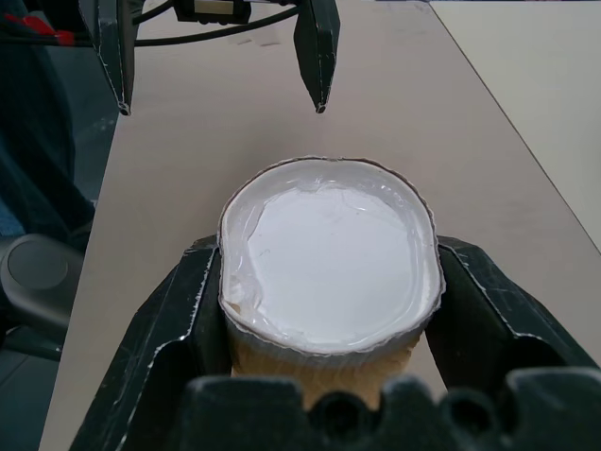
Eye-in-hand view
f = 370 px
1. I want to know how far point [243, 255] is from the camera. Answer in cm. Leave out the unit.
8.1
2. Say which is nearer to the lens: point [481, 295] or point [82, 300].
point [481, 295]
3. For this image, determine the depth of point [234, 225]. Answer in cm. Leave out the unit.
8.6
4. camera to point [499, 300] distance pls
Answer in cm. Leave out the unit.
6.5
5. 40 cm — is point [32, 187] closer than that to the camera?
no
6. Please give distance of point [499, 300] from point [481, 295]. Answer in cm. Leave out the unit.
0.3
